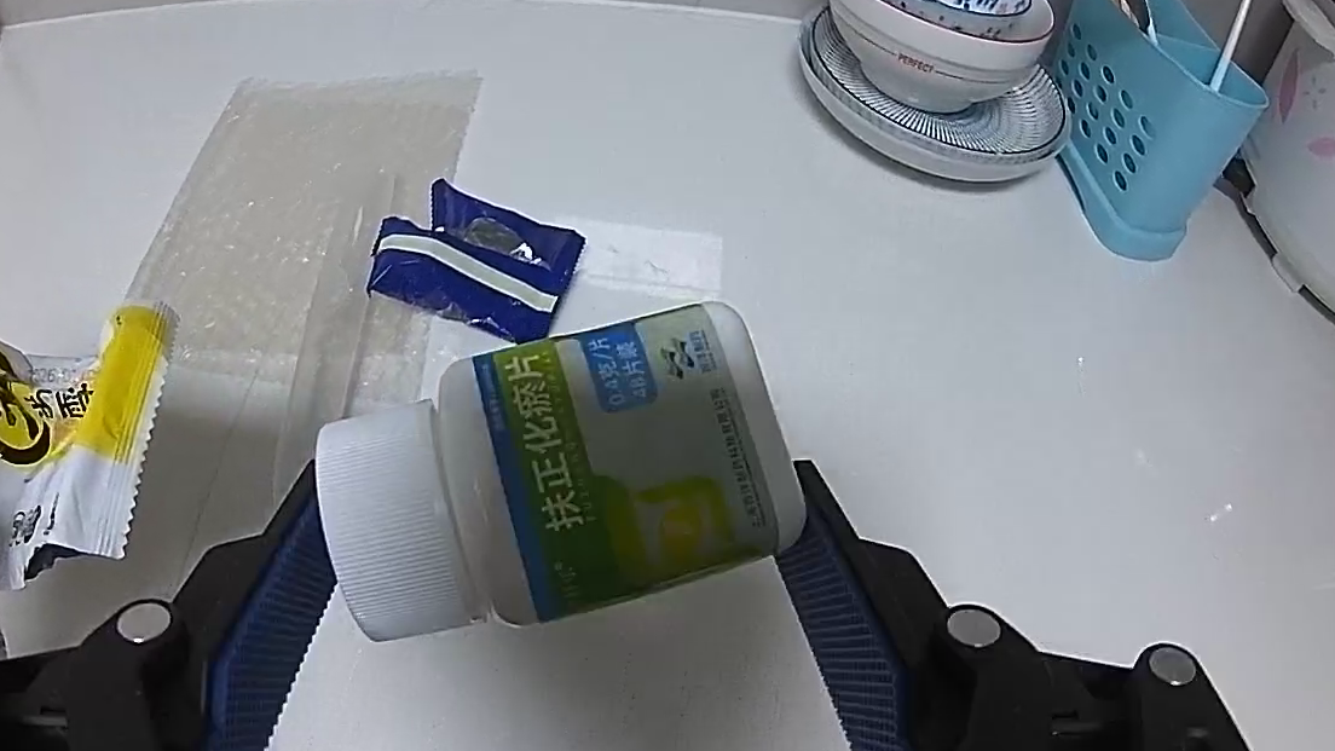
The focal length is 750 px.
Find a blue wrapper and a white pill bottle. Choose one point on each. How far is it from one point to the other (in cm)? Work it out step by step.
Blue wrapper: at (485, 267), depth ≈ 34.8 cm
White pill bottle: at (565, 474), depth ≈ 9.6 cm
Gap across the image ≈ 5.1 cm
Depth gap = 34.8 - 9.6 = 25.2 cm
Total distance = sqrt(gap across the image^2 + depth gap^2) = sqrt(5.1^2 + 25.2^2) = 25.7 cm
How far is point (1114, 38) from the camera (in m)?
0.347
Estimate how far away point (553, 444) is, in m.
0.098
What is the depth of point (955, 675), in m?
0.064
